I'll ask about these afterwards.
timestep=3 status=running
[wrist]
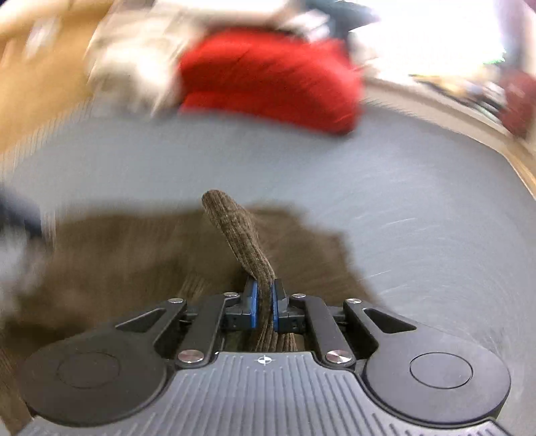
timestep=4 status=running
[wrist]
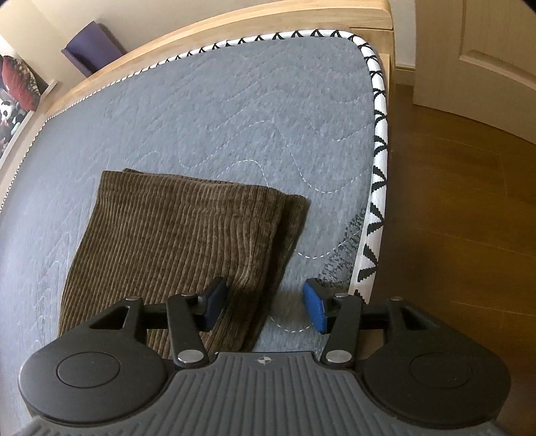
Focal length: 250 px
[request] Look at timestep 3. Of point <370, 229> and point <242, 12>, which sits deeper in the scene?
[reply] Point <242, 12>.
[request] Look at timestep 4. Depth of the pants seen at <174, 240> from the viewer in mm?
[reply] Roughly 203 mm.
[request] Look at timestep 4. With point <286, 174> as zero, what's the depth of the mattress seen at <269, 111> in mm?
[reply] Roughly 40 mm.
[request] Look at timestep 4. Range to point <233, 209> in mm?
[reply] Roughly 187 mm.
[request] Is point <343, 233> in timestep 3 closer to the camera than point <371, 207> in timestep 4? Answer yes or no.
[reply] No.
